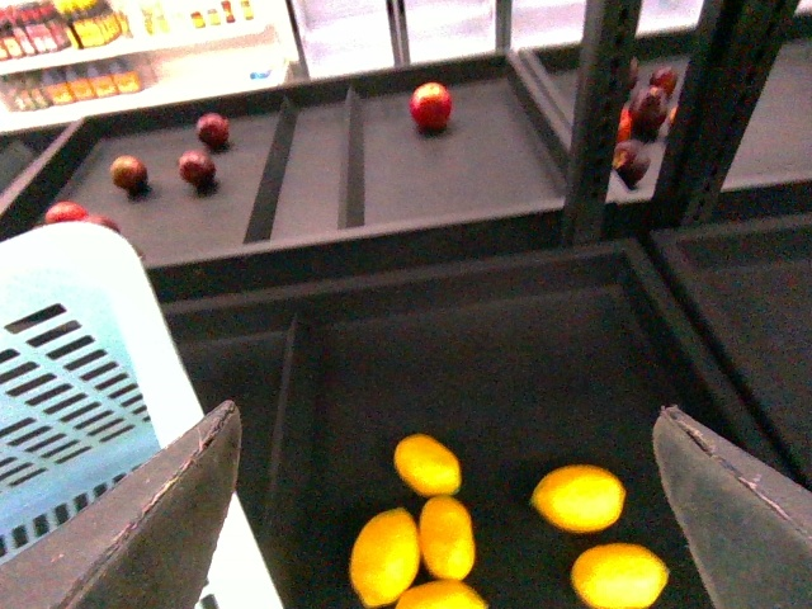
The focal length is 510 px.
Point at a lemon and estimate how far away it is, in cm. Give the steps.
Pixel: (385, 561)
Opposite edges: (350, 557), (419, 557)
Size in pixels = 419 - 350 = 69 px
True size ≈ 6.5 cm
Depth = focal length · true size / size in pixels = 510 · 6.5 / 69 = 48.0 cm
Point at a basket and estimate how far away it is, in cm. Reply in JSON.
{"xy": [97, 393], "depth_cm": 31.8}
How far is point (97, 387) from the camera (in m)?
0.316
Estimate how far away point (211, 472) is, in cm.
8.2
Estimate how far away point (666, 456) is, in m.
0.091
